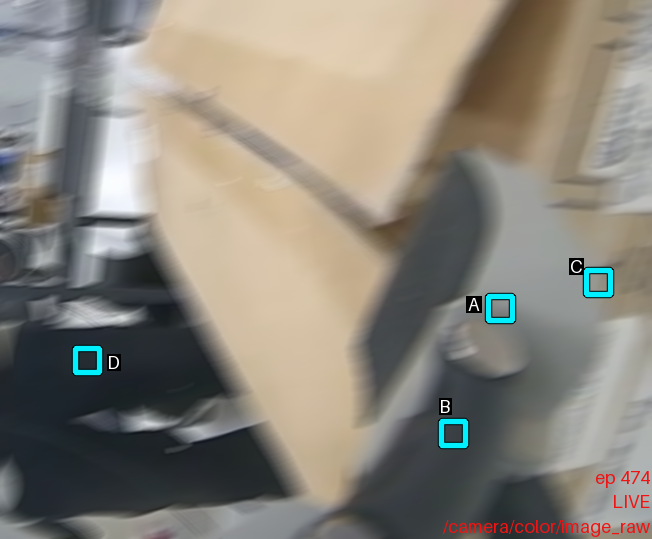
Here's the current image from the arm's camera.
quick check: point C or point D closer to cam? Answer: point C
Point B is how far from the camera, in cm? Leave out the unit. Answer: 7.8
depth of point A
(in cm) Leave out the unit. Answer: 8.8
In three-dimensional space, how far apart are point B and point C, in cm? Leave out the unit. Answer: 3.1
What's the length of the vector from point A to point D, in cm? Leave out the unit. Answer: 101.0
